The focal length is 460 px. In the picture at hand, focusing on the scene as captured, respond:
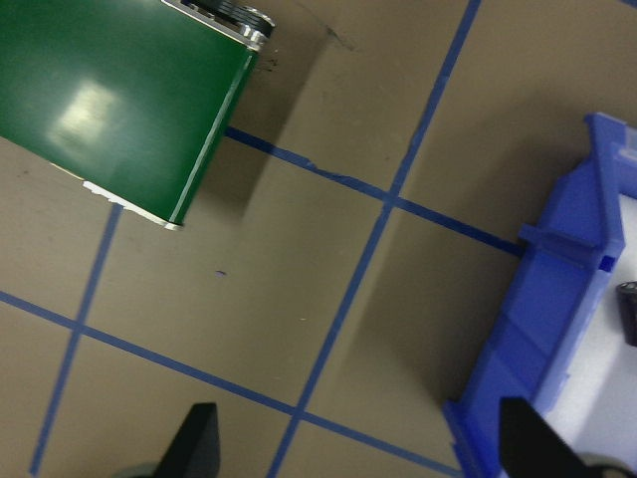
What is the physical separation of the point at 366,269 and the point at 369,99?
6.33 inches

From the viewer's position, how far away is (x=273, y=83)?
42.0 centimetres

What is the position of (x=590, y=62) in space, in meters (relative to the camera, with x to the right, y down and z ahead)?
(0.239, -0.156, 0.410)

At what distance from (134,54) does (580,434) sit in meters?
0.545

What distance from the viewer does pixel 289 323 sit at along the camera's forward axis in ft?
1.516

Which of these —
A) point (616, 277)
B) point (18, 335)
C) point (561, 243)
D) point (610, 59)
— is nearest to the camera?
point (561, 243)

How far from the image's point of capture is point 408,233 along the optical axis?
442mm

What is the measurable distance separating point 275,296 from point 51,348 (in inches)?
9.50

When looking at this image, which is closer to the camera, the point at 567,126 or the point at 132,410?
the point at 567,126

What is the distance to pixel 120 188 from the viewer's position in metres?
0.370

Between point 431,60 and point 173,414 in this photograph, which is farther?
point 173,414

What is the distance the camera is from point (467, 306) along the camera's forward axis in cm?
45.3

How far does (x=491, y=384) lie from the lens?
16.25 inches

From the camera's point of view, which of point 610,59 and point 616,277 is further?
point 616,277

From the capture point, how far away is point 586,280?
1.040 ft

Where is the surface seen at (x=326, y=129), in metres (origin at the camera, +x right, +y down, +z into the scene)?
(0.002, -0.098, 0.427)

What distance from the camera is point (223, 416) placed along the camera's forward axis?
1.582ft

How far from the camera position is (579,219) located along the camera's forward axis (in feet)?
1.171

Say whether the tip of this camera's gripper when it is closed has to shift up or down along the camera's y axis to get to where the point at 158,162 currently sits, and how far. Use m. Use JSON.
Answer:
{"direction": "up", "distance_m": 0.119}

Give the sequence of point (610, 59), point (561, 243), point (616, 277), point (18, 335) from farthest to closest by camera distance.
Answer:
point (18, 335) > point (616, 277) > point (610, 59) > point (561, 243)

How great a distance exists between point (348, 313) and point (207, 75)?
9.98 inches

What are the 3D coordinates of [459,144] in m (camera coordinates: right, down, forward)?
(0.125, -0.085, 0.427)

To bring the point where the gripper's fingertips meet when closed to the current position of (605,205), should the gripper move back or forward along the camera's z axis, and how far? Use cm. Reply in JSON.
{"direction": "forward", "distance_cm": 15.9}

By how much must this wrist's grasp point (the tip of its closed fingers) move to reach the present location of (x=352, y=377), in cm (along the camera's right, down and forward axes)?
(1.8, 8.5, 31.1)

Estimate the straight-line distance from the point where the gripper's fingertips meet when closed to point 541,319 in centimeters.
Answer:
26.2

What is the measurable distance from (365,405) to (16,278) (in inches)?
14.89

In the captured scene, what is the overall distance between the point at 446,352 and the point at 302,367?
0.482 feet
